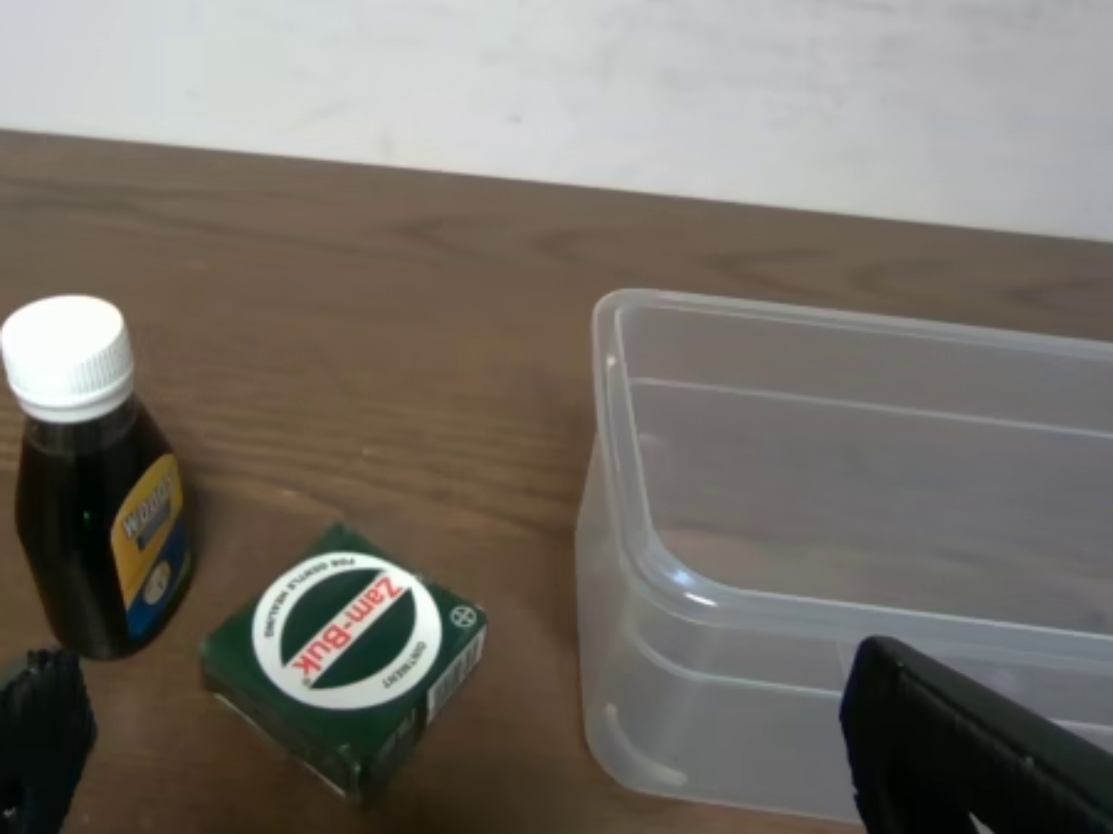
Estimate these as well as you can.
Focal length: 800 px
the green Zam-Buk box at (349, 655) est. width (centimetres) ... 6
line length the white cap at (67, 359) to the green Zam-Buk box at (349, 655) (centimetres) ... 11
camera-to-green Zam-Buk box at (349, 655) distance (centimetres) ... 23
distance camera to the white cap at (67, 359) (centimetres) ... 20
